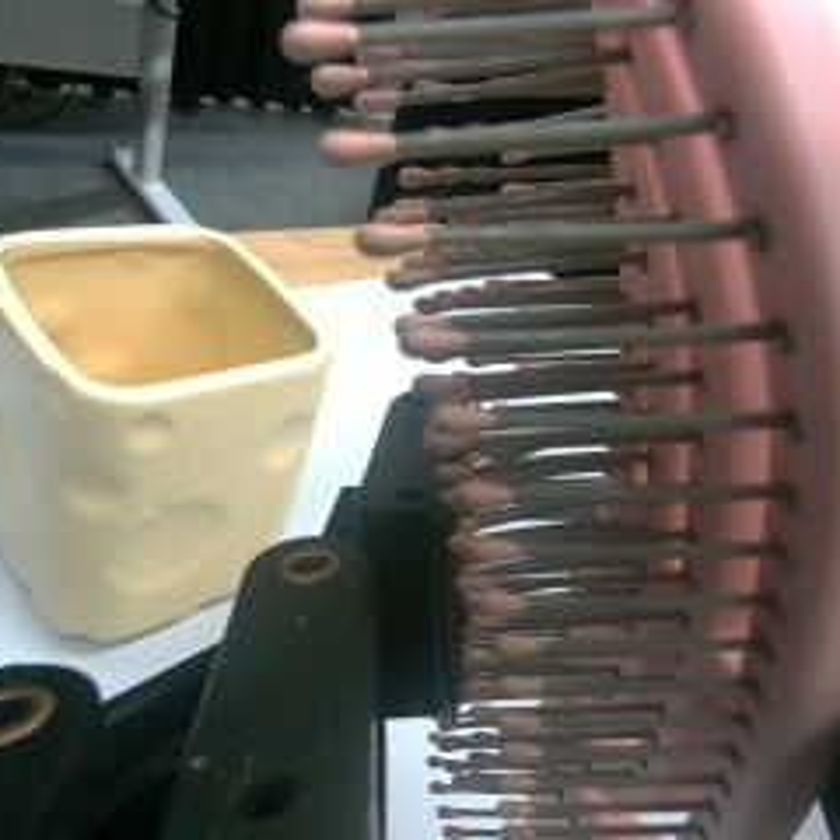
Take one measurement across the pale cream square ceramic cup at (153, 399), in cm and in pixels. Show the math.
Real size ≈ 12.9 cm
Edge pixels: (143, 229), (167, 620)
Size in the image = √((167 − 143)² + (620 − 229)²) = 392 px
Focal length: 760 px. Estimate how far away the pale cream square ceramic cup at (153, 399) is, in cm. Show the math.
Distance = focal length × real size ÷ size in the image = 760 × 12.9 ÷ 392 = 25.0 cm
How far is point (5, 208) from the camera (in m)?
1.489
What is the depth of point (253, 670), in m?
0.061
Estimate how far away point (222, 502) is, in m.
0.231
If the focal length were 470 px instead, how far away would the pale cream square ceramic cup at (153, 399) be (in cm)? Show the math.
Distance = focal length × real size ÷ size in the image = 470 × 12.9 ÷ 392 = 15.5 cm
